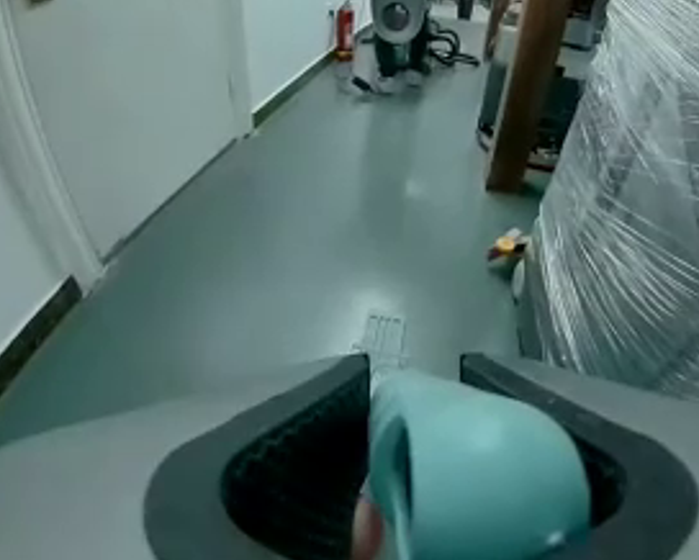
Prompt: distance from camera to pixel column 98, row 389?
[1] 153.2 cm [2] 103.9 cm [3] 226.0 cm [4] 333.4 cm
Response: [2] 103.9 cm

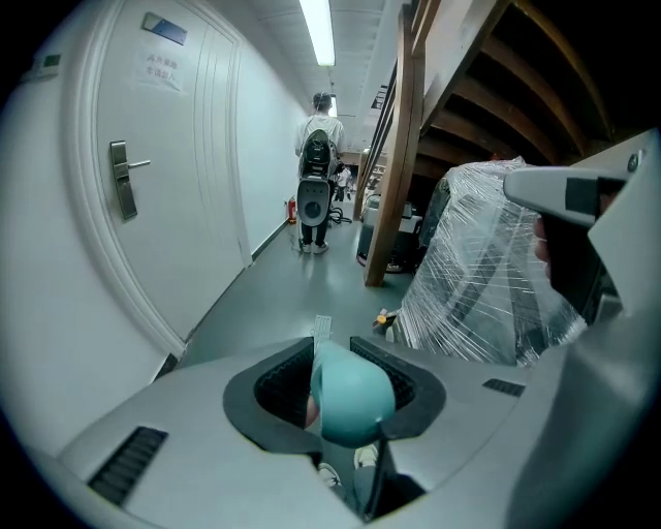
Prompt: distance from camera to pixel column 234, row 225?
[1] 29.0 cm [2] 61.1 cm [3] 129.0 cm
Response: [3] 129.0 cm

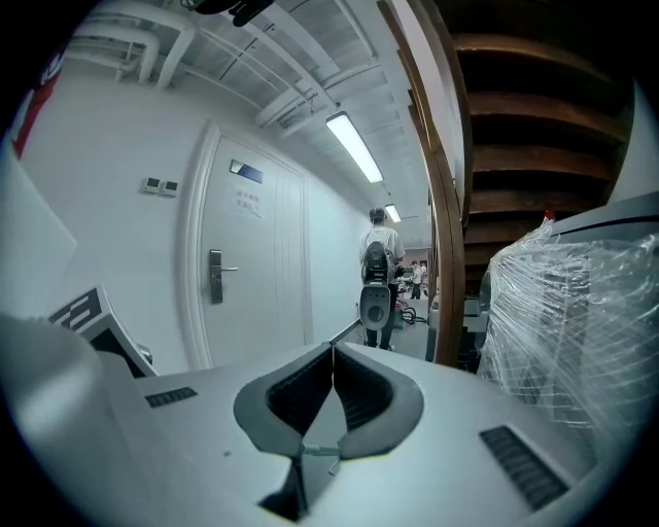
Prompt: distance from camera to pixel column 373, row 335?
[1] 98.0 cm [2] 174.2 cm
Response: [2] 174.2 cm

